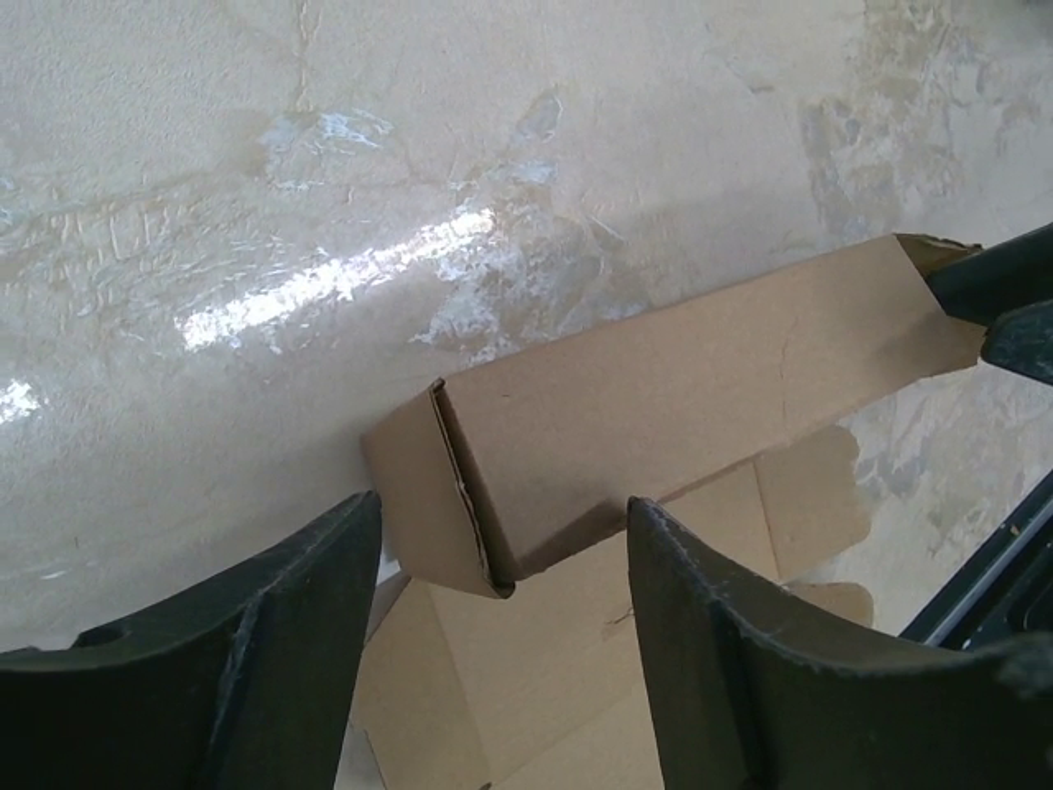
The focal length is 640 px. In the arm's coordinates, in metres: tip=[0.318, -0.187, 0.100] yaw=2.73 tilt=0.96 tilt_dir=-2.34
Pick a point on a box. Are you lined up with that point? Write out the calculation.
Box: at (700, 404)
Going straight down, the gripper lands at: (501, 506)
Offset right in the picture ≈ 0.054 m
Offset up in the picture ≈ 0.024 m
Picture right, in the arm's axes = (cos(yaw), sin(yaw)) = (cos(2.73), sin(2.73)) = (-0.916, 0.400)
Picture up, in the arm's axes = (-sin(yaw), cos(yaw)) = (-0.400, -0.916)
Move = offset right · picture right + offset up · picture up = 0.054 · (-0.916, 0.400) + 0.024 · (-0.400, -0.916) = (-0.059, 0.000) m
New position = tip + move = (0.318, -0.187) + (-0.059, 0.000) = (0.259, -0.187) m
Length of the move = √((-0.059)² + 0.000²) = 0.059 m
Lined up (within 0.02 m)? 0.059 ≥ 0.02, so no
